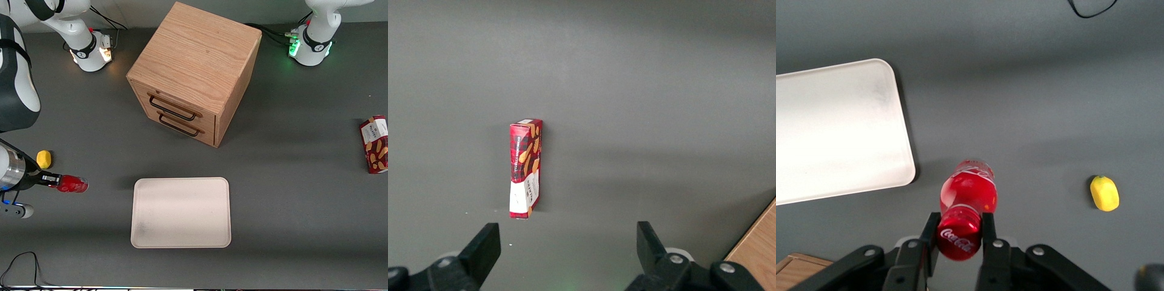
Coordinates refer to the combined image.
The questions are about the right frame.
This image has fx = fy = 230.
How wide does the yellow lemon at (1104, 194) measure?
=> 5.1 centimetres
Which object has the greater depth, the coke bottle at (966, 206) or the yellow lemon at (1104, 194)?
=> The yellow lemon
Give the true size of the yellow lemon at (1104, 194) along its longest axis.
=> 7.8 centimetres
